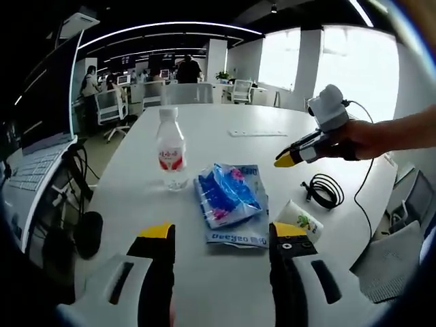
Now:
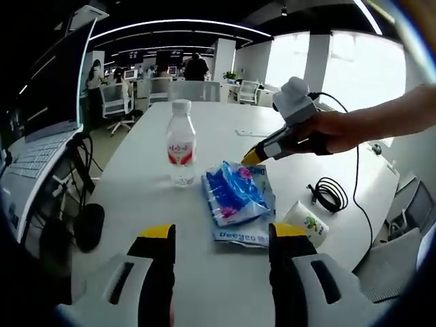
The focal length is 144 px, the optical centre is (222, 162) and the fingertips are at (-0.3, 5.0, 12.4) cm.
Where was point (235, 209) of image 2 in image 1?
[226, 211]
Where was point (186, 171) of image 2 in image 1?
[178, 175]
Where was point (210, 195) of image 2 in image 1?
[203, 198]
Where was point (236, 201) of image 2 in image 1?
[227, 203]
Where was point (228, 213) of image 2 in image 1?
[220, 215]
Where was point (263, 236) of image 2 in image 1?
[256, 237]
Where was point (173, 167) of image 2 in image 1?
[165, 173]
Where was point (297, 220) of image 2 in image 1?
[289, 219]
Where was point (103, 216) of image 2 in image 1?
[102, 224]
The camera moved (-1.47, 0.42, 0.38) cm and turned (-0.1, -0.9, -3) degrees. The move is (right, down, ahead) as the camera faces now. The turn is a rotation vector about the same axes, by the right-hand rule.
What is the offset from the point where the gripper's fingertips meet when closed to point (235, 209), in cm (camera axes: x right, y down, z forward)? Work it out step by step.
Match in image 1: (226, 211)
Lens distortion: small
Without the rotation = (226, 211) rotated by (0.1, 0.9, 3) degrees = (226, 211)
Disparity in x = 226 - 235 = -9 px, too small to triangulate
Estimated depth: about 22.8 cm
Right of the camera: about 2.1 cm
Down from the camera: about 7.7 cm
From the fingertips = (right, down, depth) - fingertips = (2.1, 7.7, 22.8) - (-0.3, 5.0, 12.4) = (2.4, 2.7, 10.4) cm
If I closed now, would that point be between the fingertips? no
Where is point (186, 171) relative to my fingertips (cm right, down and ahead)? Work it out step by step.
Match in image 1: (178, 175)
Lens distortion: small
Without the rotation = (178, 175) rotated by (0.1, 0.9, 3) degrees = (180, 172)
Disparity in x = 180 - 186 = -6 px, too small to triangulate
Estimated depth: about 27.2 cm
Right of the camera: about -7.0 cm
Down from the camera: about 1.7 cm
From the fingertips = (right, down, depth) - fingertips = (-7.0, 1.7, 27.2) - (-0.3, 5.0, 12.4) = (-6.7, -3.3, 14.8) cm
If I closed now, would that point be between the fingertips? no
